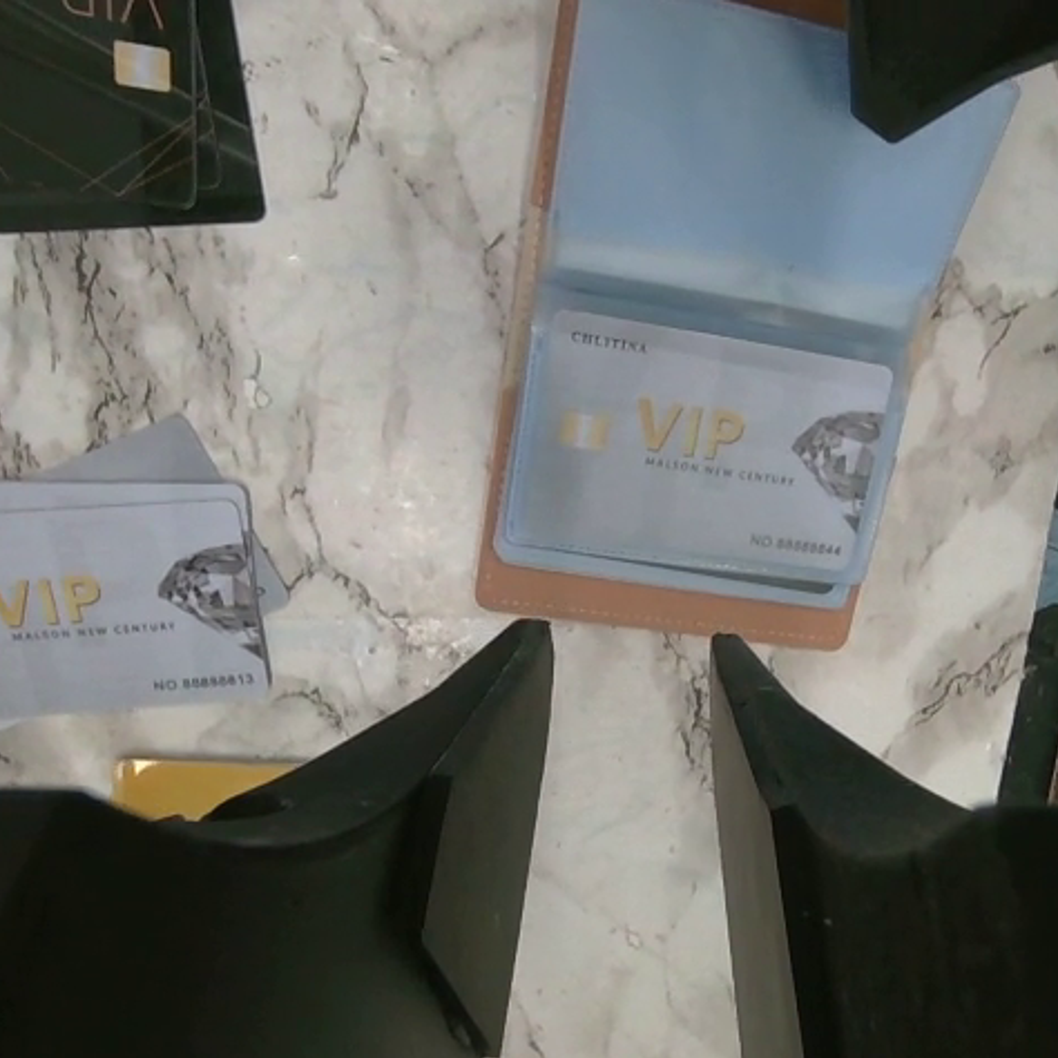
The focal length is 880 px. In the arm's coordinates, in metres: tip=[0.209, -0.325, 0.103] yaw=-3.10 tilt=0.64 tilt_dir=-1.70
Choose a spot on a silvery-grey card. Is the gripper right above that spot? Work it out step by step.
Silvery-grey card: pixel (110, 608)
Where the gripper would land: (597, 551)
Offset right in the image: about -0.122 m
Offset up in the image: about -0.013 m
Image right, in the arm's axes = (cos(yaw), sin(yaw)) = (cos(-3.10), sin(-3.10)) = (-0.999, -0.042)
Image up, in the arm's axes = (-sin(yaw), cos(yaw)) = (0.042, -0.999)
Move = offset right * image right + offset up * image up = -0.122 * (-0.999, -0.042) + (-0.013) * (0.042, -0.999) = (0.121, 0.018) m
New position = tip + move = (0.209, -0.325) + (0.121, 0.018) = (0.330, -0.307) m
Distance to move = sqrt(0.121^2 + 0.018^2) = 0.122 m
Lined up (within 0.02 m)? 0.122 >= 0.02, so no
